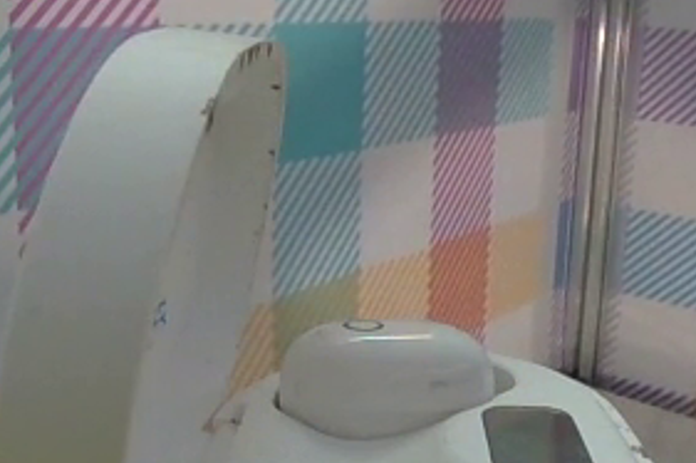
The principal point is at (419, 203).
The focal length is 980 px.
- so where's the tiny glossy white plastic earbud relative to the camera? x, y, z please, in centimeters, axes x right, y down, z forward.
= (-0.5, 1.6, 8.6)
- Estimate the camera-relative 3D coordinates of the lid. Units: centimeters. Axes: x right, y down, z forward.
= (-1.5, 0.3, 5.3)
